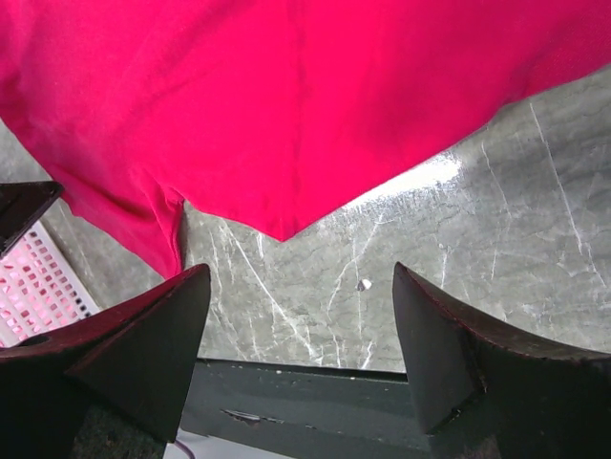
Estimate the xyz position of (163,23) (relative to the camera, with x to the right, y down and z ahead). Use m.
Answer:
(-0.090, -0.122, 0.222)

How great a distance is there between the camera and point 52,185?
364 mm

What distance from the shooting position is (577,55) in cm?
13.6

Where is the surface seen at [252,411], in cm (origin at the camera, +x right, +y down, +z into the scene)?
(-6.3, 19.1, 38.9)

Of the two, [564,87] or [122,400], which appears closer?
[122,400]

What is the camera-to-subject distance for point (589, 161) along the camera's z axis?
0.490 feet

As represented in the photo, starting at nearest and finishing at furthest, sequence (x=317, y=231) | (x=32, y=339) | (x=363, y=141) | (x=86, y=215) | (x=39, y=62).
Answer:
(x=32, y=339) → (x=363, y=141) → (x=317, y=231) → (x=39, y=62) → (x=86, y=215)

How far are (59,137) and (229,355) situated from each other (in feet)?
0.840

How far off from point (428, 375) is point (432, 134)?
112 mm

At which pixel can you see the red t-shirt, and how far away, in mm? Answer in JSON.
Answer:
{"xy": [286, 105], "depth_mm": 204}

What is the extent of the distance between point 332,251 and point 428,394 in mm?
142

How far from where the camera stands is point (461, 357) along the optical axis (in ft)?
0.259

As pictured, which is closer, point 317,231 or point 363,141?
point 363,141

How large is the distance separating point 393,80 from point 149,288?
0.329 metres

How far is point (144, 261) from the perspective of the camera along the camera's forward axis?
1.204ft

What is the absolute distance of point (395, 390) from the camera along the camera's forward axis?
0.267 meters

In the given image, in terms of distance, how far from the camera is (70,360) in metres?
0.065

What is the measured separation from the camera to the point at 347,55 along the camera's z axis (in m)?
0.175
